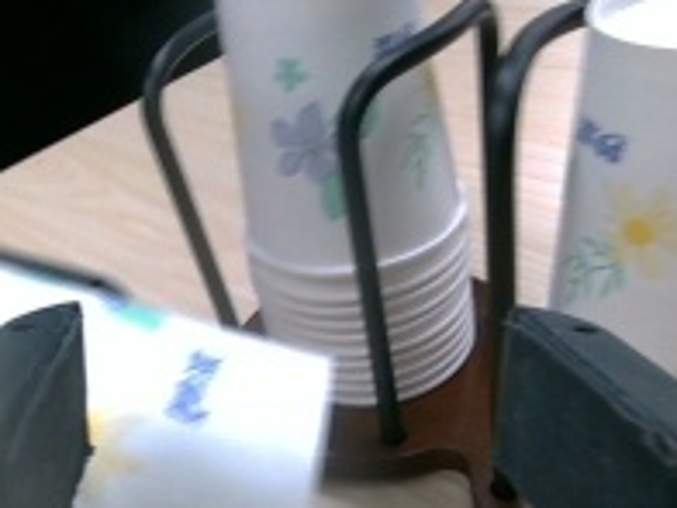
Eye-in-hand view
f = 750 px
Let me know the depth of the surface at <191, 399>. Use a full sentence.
From the viewpoint of this photo, the surface at <191, 399> is 4.9 inches away.
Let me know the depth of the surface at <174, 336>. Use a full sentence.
From the viewpoint of this photo, the surface at <174, 336> is 5.3 inches away.
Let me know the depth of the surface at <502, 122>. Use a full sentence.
From the viewpoint of this photo, the surface at <502, 122> is 6.2 inches away.
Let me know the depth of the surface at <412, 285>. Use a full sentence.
From the viewpoint of this photo, the surface at <412, 285> is 8.9 inches away.
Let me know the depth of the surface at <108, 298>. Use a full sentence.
From the viewpoint of this photo, the surface at <108, 298> is 5.8 inches away.
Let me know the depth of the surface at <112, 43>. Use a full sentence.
From the viewpoint of this photo, the surface at <112, 43> is 40.8 inches away.
